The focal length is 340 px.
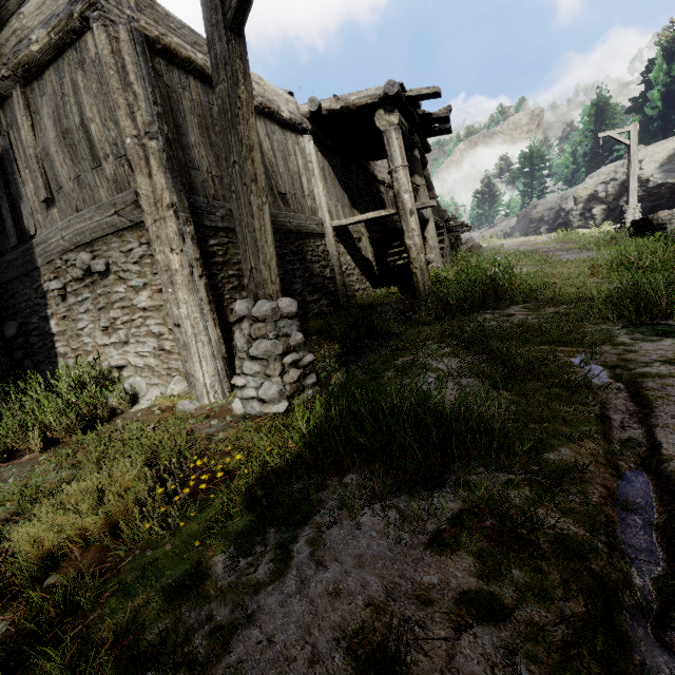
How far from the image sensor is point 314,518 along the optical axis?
200cm

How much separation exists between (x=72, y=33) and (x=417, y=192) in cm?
796

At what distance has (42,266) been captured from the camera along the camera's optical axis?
552cm

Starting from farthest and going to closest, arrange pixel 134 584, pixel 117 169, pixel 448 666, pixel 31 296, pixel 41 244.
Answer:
pixel 31 296, pixel 41 244, pixel 117 169, pixel 134 584, pixel 448 666

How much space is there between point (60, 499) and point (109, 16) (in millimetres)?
5316

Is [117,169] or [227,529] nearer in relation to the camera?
[227,529]

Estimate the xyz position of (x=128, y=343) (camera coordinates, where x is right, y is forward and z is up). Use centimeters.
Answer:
(-306, 493, -8)

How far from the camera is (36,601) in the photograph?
1822 mm

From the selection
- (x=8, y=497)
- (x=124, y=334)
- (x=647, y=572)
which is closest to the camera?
(x=647, y=572)

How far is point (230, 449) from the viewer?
315 centimetres

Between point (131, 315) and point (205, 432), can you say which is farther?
point (131, 315)

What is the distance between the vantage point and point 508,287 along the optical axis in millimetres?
6613

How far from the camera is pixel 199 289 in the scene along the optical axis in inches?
171

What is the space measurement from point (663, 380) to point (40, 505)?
513 centimetres

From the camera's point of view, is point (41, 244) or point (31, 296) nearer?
point (41, 244)

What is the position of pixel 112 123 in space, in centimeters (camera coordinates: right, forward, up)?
(-287, 430, 272)

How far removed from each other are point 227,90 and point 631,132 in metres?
20.1

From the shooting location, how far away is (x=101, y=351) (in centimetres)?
527

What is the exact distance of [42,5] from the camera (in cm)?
453

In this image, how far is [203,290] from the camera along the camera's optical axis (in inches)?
173

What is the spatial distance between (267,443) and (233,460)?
32 centimetres

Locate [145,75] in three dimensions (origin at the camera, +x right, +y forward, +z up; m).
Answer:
(-2.38, 4.18, 3.25)

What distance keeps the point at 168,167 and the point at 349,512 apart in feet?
14.6
